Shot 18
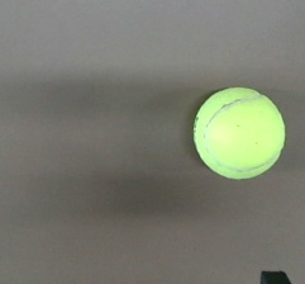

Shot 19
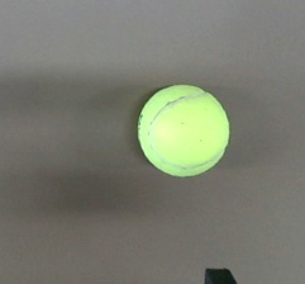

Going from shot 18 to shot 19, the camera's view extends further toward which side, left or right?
Right
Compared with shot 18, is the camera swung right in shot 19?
Yes
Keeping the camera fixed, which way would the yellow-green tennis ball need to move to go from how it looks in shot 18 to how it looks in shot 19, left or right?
Left
